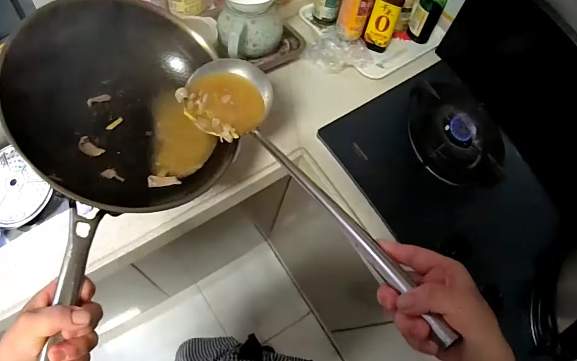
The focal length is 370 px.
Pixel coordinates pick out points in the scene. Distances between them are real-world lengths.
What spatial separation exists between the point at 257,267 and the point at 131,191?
879mm

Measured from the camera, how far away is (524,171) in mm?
659

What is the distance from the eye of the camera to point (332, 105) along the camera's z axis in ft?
2.312

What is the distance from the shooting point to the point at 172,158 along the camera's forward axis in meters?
0.493

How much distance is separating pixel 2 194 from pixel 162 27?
50.2cm

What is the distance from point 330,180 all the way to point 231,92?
236 millimetres

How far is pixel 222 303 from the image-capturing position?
1.231 meters

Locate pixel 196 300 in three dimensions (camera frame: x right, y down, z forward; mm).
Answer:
(-310, 424, 1227)

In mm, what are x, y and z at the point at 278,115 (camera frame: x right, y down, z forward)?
(-18, -121, 693)

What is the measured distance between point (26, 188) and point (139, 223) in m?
0.329

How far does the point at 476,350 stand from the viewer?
247 mm

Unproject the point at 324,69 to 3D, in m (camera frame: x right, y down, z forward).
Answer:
(0.078, -0.222, 0.728)

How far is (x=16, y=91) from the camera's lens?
1.094ft

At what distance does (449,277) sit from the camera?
280 mm

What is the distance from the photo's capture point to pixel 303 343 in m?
1.241

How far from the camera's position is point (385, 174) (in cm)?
64.7
